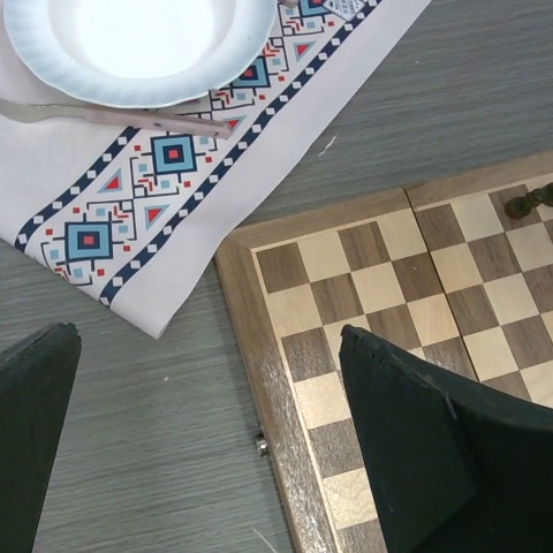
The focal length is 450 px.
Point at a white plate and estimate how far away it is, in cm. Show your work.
Pixel: (108, 52)
Opposite edges: (17, 54), (259, 54)
Size in pixels = 259 - 17 = 242 px
Real size ~ 17.6 cm
Depth = focal length * real size / size in pixels = 450 * 17.6 / 242 = 32.7 cm
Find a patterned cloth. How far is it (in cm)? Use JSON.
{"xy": [127, 212], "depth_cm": 34.0}
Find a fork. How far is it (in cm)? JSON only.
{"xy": [19, 112], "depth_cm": 35.4}
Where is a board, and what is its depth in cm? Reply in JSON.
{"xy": [423, 264], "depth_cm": 31.1}
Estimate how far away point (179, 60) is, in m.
0.358
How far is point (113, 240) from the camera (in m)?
0.330
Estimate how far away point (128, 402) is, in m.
0.314
